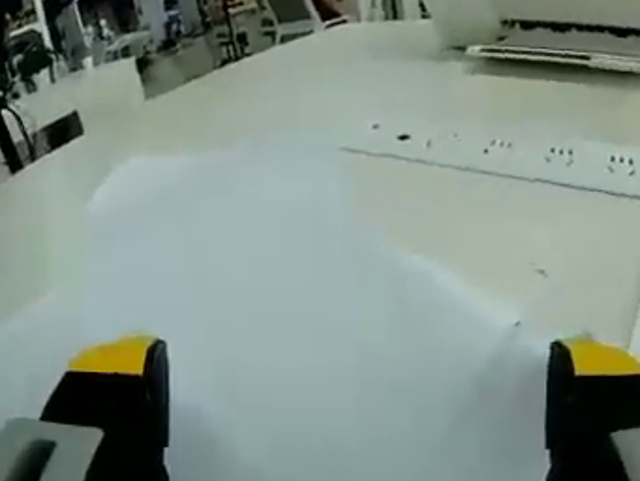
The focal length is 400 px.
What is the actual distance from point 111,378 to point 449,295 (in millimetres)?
124

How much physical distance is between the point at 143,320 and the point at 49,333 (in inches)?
2.59

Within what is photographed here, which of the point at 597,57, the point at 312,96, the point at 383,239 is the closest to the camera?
the point at 383,239

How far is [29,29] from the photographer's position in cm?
217.5

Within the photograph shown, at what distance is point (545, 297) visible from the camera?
0.137m

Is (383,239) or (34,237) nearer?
(383,239)

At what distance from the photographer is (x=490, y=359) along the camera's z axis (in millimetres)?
124

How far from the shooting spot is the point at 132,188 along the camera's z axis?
1.014 feet

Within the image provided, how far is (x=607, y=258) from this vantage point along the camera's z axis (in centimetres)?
14.0

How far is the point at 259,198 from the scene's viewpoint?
25.1 centimetres

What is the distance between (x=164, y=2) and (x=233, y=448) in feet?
18.536

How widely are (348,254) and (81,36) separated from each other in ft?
12.079

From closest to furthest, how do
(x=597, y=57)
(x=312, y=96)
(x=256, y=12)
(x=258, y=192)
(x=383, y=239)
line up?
(x=383, y=239) → (x=258, y=192) → (x=597, y=57) → (x=312, y=96) → (x=256, y=12)

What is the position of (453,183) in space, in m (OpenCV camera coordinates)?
(0.077, -0.032, 0.217)

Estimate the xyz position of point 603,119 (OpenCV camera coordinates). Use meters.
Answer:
(0.217, -0.084, 0.235)

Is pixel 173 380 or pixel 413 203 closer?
pixel 173 380

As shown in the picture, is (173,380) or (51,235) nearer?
(173,380)

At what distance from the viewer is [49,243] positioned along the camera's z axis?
262mm

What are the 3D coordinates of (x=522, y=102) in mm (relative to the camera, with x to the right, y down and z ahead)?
(172, -112, 289)

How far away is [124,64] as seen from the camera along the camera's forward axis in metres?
1.681

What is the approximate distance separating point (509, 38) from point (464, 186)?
36.1 cm

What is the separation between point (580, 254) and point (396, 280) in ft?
0.274

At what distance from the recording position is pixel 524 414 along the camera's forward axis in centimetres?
10.4
